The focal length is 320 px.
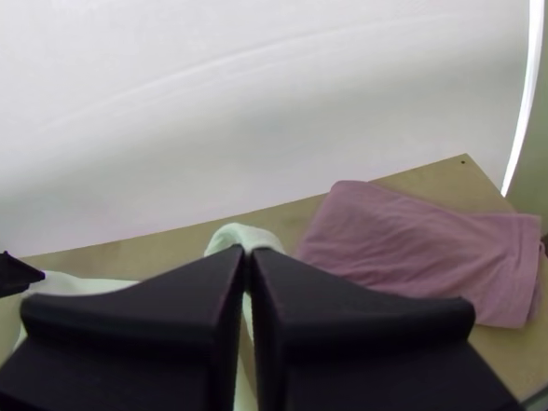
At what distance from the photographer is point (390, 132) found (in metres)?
0.50

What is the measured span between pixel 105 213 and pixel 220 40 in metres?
0.36

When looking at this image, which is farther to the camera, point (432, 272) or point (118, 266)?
point (118, 266)

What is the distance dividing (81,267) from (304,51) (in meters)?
0.49

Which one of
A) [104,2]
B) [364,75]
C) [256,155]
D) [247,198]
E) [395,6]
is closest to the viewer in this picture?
[104,2]

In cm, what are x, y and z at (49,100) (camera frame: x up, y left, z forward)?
(14.8, 33.1, 37.0)

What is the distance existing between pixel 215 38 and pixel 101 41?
0.16 metres

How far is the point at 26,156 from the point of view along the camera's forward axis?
42.0 cm

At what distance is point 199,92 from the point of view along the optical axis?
409 mm

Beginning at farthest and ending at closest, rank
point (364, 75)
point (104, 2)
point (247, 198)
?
1. point (247, 198)
2. point (364, 75)
3. point (104, 2)

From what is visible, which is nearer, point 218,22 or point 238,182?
point 218,22

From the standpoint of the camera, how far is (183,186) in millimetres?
508

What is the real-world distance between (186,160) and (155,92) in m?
0.12

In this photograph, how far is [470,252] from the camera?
0.31m

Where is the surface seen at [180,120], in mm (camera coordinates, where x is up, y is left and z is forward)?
(120, 133, 432)

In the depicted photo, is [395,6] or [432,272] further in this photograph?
[395,6]

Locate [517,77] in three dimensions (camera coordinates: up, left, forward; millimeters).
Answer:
(233, -497, 464)

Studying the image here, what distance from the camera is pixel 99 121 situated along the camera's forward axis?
410 mm

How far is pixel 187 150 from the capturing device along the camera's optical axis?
0.47 metres

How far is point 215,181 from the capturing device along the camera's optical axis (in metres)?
0.51

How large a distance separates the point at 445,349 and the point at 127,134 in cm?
47.8

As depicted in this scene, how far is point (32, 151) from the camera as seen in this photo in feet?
1.37

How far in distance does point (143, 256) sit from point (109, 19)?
348 mm
